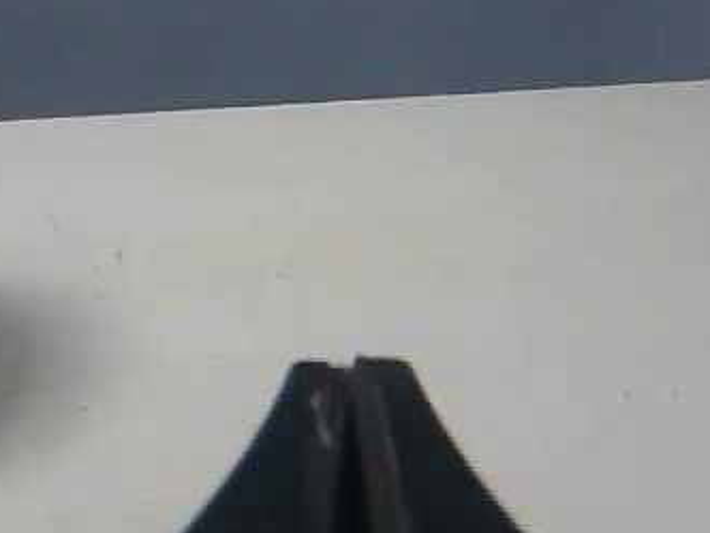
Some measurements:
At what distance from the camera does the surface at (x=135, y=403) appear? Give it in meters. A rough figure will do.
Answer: 0.44 m
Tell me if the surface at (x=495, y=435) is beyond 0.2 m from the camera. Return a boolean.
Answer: True
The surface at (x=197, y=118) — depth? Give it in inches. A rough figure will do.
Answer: 27 in
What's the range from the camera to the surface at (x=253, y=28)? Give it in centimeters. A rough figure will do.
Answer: 92 cm
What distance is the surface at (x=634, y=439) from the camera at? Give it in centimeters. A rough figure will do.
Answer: 42 cm
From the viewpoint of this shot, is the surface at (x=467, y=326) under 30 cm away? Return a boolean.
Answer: False
